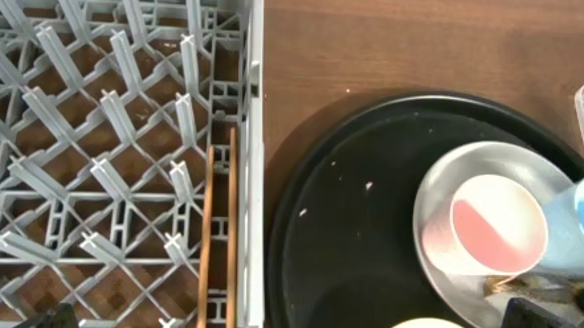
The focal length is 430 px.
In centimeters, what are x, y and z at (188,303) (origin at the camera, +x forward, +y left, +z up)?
(34.7, 8.4, -11.4)

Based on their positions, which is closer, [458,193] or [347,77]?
[458,193]

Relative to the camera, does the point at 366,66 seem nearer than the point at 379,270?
No

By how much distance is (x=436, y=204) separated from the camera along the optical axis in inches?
15.85

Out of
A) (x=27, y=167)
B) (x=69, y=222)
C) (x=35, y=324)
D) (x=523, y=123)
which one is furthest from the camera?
(x=523, y=123)

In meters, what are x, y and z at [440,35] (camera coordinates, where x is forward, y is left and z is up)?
(0.500, -0.172, 0.150)

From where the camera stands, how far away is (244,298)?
0.952 ft

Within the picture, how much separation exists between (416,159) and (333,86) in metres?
0.11

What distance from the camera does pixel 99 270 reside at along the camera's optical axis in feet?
1.12

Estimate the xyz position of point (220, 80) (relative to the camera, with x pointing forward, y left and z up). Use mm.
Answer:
(426, 70, 83)

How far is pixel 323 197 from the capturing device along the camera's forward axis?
0.40 metres

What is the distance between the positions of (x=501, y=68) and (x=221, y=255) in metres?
0.38

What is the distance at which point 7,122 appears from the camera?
373 mm

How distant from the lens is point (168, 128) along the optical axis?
39.9cm

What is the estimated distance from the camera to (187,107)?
1.157ft

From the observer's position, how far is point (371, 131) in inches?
17.04

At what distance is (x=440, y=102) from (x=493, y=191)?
0.14 metres

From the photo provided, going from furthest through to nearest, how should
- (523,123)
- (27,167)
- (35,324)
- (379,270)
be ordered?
(523,123)
(379,270)
(27,167)
(35,324)

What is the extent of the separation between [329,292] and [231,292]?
8.6 cm

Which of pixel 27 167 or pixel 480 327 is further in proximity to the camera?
pixel 480 327

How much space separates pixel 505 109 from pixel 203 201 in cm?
31.9

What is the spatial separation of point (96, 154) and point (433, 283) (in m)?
0.32

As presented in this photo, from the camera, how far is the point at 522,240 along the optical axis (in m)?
0.33
